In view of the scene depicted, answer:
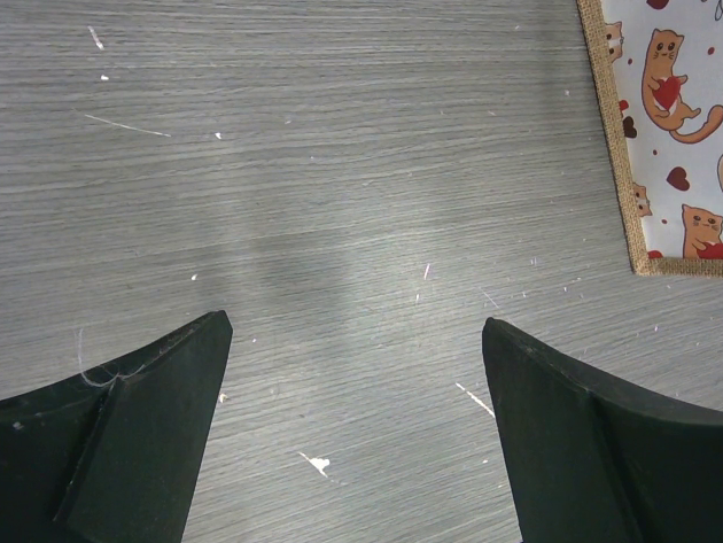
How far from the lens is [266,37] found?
0.225 meters

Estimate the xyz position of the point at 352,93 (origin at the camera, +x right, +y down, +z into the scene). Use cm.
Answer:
(-0.5, -9.6, 24.1)

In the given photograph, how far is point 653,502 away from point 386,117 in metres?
0.219

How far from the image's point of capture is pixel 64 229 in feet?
0.671

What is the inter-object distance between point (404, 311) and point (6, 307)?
0.638 feet

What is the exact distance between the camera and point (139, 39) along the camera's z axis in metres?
0.208

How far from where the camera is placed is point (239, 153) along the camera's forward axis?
22.6 cm

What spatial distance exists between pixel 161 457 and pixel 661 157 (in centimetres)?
30.6

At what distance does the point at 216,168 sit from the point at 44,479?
0.182m

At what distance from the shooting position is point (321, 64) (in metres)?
0.235

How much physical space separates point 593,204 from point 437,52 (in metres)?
0.143

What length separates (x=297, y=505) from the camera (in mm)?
247

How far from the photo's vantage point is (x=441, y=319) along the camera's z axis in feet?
0.875

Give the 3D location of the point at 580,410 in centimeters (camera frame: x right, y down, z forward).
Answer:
(4.2, 2.7, 8.5)

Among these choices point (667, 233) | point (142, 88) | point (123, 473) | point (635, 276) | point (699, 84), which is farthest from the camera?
point (635, 276)

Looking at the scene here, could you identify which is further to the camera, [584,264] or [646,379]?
[646,379]

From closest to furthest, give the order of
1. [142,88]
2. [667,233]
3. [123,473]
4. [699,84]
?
[123,473] → [142,88] → [699,84] → [667,233]

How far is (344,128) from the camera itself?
0.241 m

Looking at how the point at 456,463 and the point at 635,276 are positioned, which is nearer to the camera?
the point at 456,463

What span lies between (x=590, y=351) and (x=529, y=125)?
0.511 ft

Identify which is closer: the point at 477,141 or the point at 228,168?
the point at 228,168

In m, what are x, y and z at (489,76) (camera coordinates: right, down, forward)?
(0.076, -0.116, 0.265)

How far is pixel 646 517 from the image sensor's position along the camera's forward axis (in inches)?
2.72
